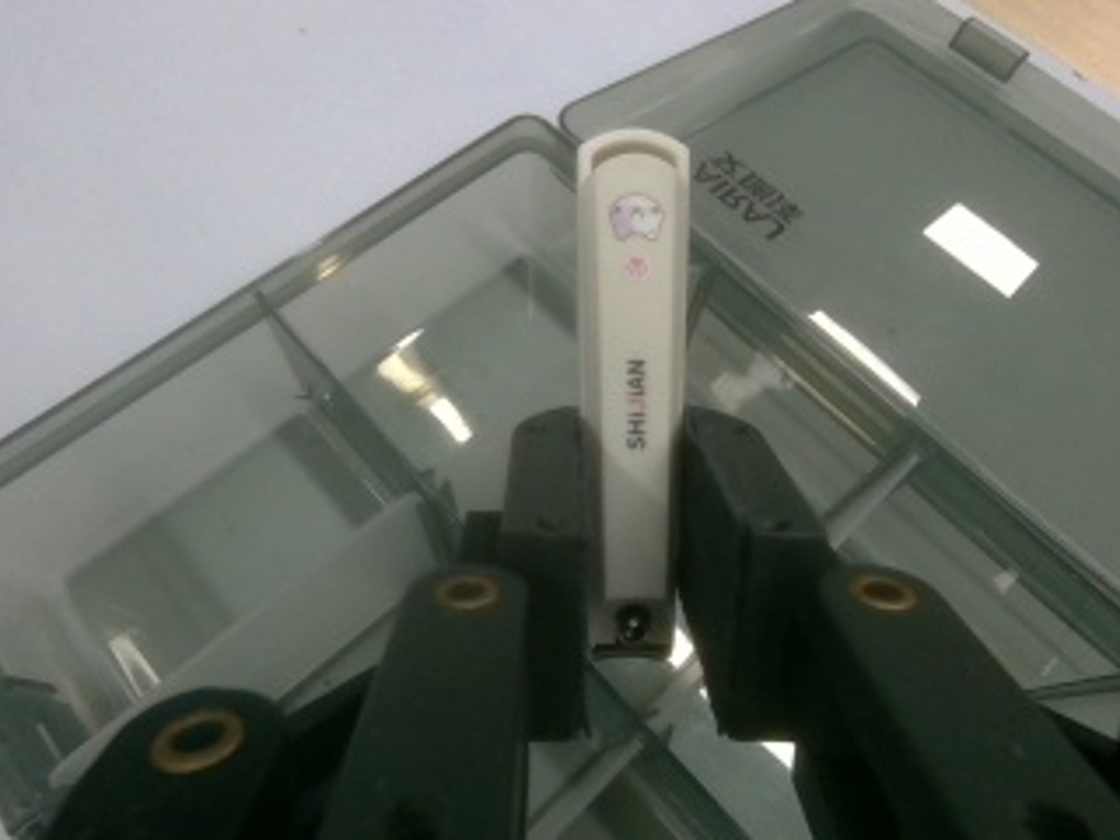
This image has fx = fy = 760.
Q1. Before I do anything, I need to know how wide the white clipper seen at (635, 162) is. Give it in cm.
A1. 1 centimeter.

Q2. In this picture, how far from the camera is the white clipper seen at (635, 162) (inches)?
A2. 3 inches.

